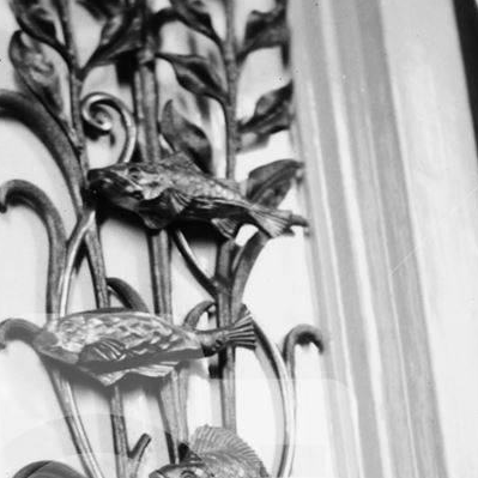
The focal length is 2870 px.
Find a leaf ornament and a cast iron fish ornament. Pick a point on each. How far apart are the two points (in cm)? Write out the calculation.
Leaf ornament: pixel (36, 72), depth: about 196.7 cm
Cast iron fish ornament: pixel (125, 342), depth: about 189.7 cm
Difference across the image: about 19.9 cm
Depth difference = 196.7 - 189.7 = 7.0 cm
Straight-line distance = sqrt(difference across the image^2 + depth difference^2) = sqrt(19.9^2 + 7.0^2) = 21.1 cm
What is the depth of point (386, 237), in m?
1.98
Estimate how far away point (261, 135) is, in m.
2.03
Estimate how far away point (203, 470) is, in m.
1.88
